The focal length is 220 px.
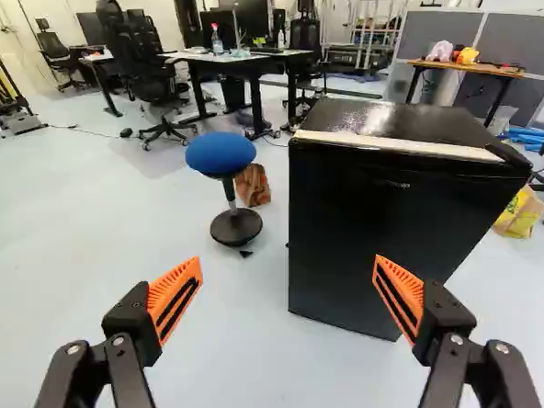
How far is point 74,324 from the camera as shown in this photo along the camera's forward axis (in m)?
0.976

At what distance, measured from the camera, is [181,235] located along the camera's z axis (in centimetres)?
139.2

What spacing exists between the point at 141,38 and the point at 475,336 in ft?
9.063

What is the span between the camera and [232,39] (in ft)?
6.738

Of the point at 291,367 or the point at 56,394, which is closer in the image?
the point at 56,394

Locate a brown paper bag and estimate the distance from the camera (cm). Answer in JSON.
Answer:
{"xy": [253, 184], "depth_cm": 144.9}

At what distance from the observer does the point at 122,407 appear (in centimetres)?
7.9

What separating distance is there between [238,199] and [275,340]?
3.303 ft

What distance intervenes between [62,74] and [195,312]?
7.134 meters

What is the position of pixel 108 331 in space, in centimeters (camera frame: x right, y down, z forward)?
(-7.8, 6.1, 10.6)

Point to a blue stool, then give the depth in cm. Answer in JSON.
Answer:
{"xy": [221, 155], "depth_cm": 91.9}

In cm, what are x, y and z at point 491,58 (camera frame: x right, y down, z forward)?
(231.5, -154.7, 216.6)

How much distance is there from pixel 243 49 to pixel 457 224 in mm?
2355

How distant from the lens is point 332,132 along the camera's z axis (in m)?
0.512

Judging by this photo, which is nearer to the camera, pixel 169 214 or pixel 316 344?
pixel 316 344

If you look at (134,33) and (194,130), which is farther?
(194,130)

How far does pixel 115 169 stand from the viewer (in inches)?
85.46

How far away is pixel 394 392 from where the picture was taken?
709mm

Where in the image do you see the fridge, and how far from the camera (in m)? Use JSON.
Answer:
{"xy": [377, 229], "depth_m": 0.534}

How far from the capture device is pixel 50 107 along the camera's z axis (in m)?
4.348
